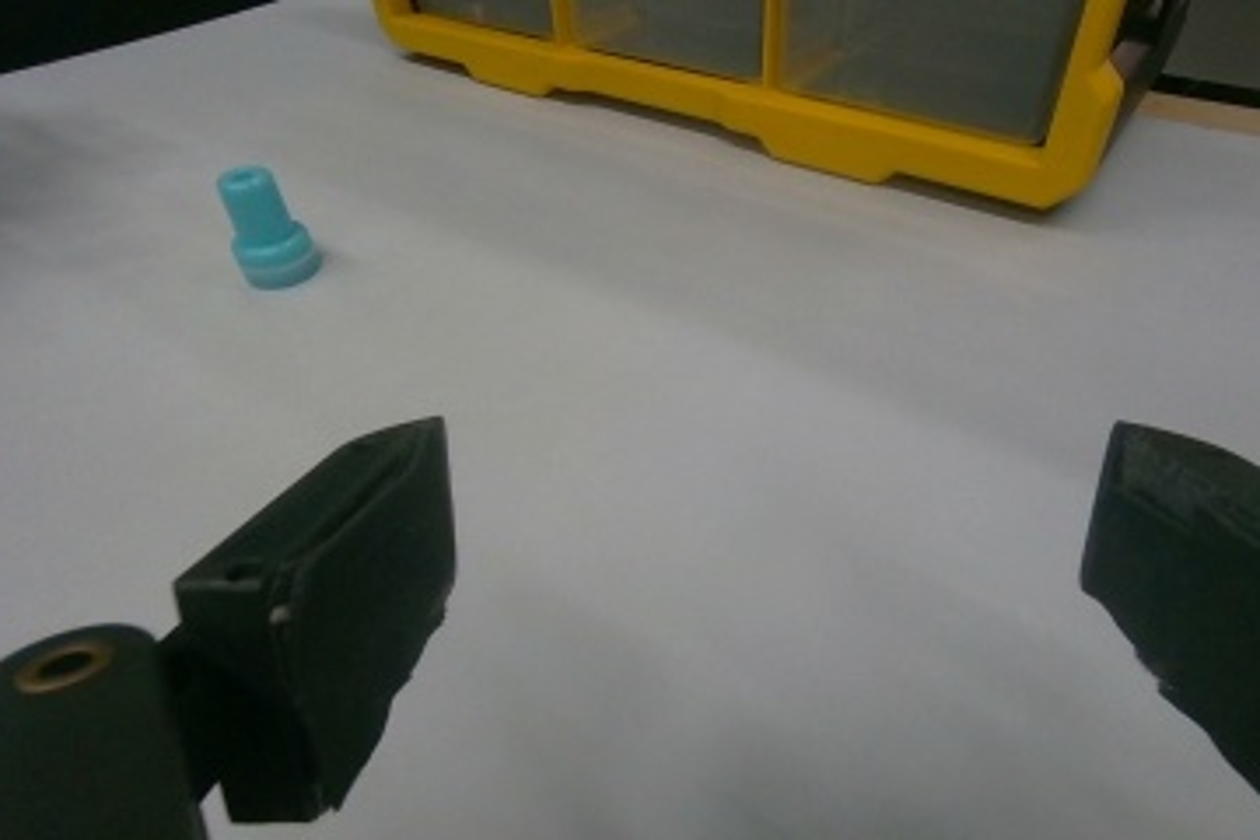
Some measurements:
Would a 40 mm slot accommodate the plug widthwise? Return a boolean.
True
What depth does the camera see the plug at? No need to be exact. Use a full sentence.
The range from the camera to the plug is 261 mm.
